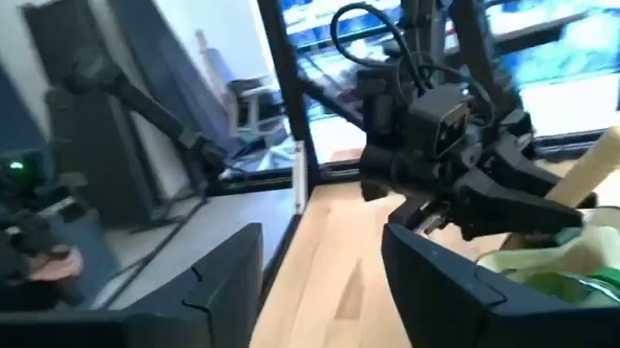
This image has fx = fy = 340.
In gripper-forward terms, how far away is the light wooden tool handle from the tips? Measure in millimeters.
90 mm

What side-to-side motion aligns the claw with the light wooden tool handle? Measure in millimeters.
Right 167 mm

